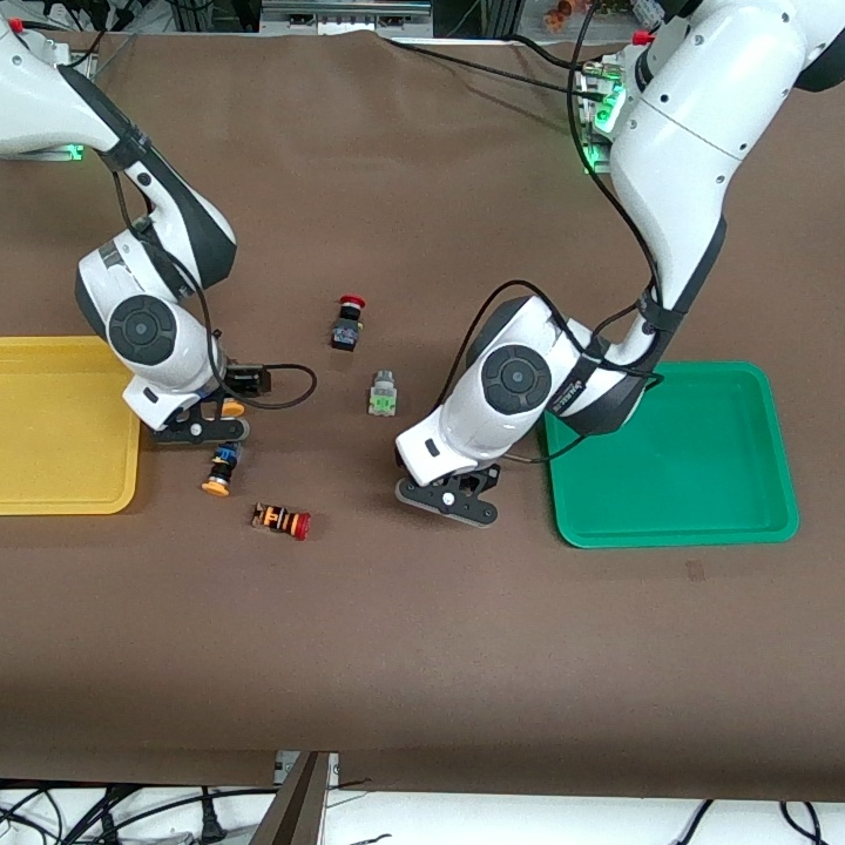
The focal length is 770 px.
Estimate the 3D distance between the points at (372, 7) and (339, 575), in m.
1.75
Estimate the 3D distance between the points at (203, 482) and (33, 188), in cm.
57.5
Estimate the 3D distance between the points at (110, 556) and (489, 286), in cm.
68.7
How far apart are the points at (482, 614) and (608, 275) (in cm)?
55.5
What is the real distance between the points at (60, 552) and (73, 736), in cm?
23.8
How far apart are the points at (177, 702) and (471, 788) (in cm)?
38.6
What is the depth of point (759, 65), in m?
0.62
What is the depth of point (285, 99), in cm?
127.8
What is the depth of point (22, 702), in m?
0.99
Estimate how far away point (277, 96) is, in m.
1.28
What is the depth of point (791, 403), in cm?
111.8
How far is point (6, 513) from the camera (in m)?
1.05
